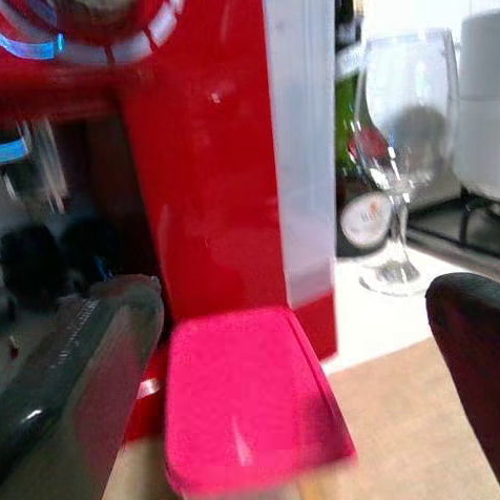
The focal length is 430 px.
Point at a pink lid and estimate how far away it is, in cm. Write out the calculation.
Pixel: (249, 395)
Opposite edges: (165, 413), (332, 391)
Apparent size = √((332 − 165)² + (413 − 391)²) = 168 px
Physical size ≈ 6.7 cm
Depth = focal length × physical size ÷ apparent size = 430 × 6.7 ÷ 168 = 17.1 cm
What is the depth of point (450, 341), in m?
0.092
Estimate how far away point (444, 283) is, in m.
0.094
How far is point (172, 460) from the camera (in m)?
0.146
